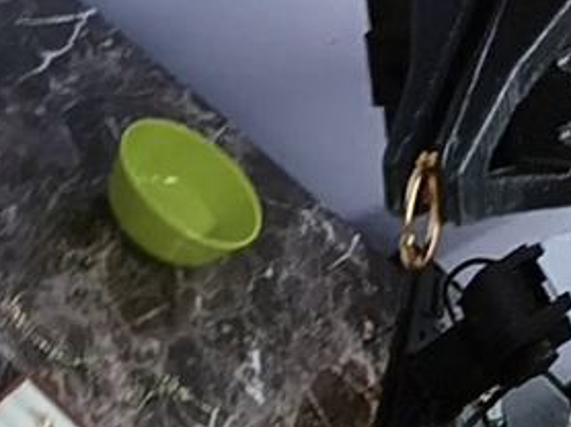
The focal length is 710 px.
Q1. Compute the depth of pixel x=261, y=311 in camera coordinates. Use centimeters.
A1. Looks like 51.7 centimeters.

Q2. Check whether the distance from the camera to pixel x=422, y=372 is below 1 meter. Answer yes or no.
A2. yes

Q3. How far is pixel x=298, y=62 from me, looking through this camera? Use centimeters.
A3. 71.5 centimeters.

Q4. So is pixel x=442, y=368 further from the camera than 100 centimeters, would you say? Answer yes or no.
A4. no

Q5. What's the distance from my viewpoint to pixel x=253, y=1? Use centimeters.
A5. Depth: 69.8 centimeters.

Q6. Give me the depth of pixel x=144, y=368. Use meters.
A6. Looks like 0.404 meters.

